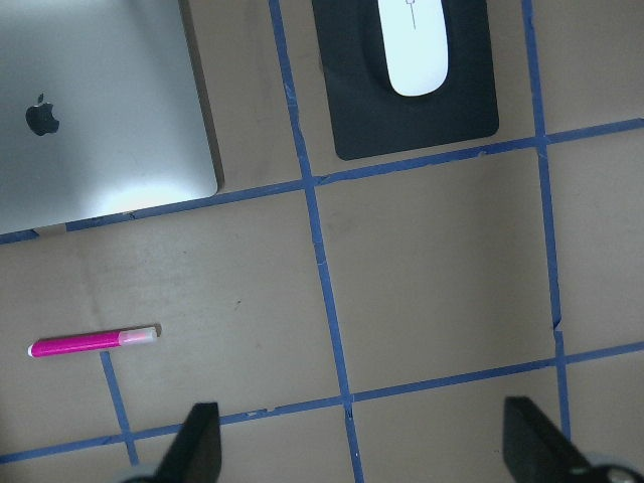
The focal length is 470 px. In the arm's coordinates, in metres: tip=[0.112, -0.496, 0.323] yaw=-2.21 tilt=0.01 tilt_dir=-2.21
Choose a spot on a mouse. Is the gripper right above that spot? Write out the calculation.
Mouse: pixel (414, 49)
Going straight down, the gripper lands at: (331, 261)
Offset right in the picture ≈ 0.081 m
Offset up in the picture ≈ 0.206 m
Picture right, in the arm's axes = (cos(yaw), sin(yaw)) = (cos(-2.21), sin(-2.21)) = (-0.597, -0.803)
Picture up, in the arm's axes = (-sin(yaw), cos(yaw)) = (0.803, -0.597)
Move = offset right × picture right + offset up × picture up = 0.081 × (-0.597, -0.803) + 0.206 × (0.803, -0.597) = (0.117, -0.188) m
Target = tip + move = (0.112, -0.496) + (0.117, -0.188) = (0.229, -0.684) m
Distance to move = √(0.117² + (-0.188)²) = 0.221 m
Lined up (within 0.02 m)? 0.221 ≥ 0.02, so no
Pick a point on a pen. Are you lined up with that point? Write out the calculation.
Pen: pixel (93, 342)
Going straight down, the gripper lands at: (331, 261)
Offset right in the picture ≈ -0.253 m
Offset up in the picture ≈ -0.080 m
Picture right, in the arm's axes = (cos(yaw), sin(yaw)) = (cos(-2.21), sin(-2.21)) = (-0.597, -0.803)
Picture up, in the arm's axes = (-sin(yaw), cos(yaw)) = (0.803, -0.597)
Move = offset right × picture right + offset up × picture up = -0.253 × (-0.597, -0.803) + (-0.080) × (0.803, -0.597) = (0.087, 0.251) m
Target = tip + move = (0.112, -0.496) + (0.087, 0.251) = (0.199, -0.245) m
Distance to move = √(0.087² + 0.251²) = 0.266 m
Lined up (within 0.02 m)? 0.266 ≥ 0.02, so no
